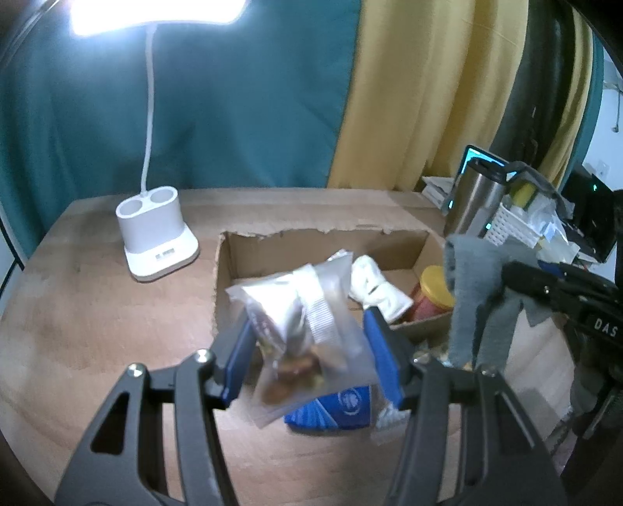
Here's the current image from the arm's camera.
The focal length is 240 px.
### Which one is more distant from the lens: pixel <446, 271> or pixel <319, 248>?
Farther: pixel <319, 248>

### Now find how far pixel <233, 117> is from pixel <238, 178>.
122 millimeters or so.

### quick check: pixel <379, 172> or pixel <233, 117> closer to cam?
Pixel <233, 117>, by the look of it.

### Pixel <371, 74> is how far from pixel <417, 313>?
Close to 379 millimeters.

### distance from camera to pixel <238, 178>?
It's roughly 428 millimeters from the lens.

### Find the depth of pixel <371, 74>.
The camera is 317 millimeters from pixel <371, 74>.

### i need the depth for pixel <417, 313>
The camera is 226 millimeters from pixel <417, 313>.

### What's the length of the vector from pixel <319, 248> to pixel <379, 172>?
Close to 309 millimeters.

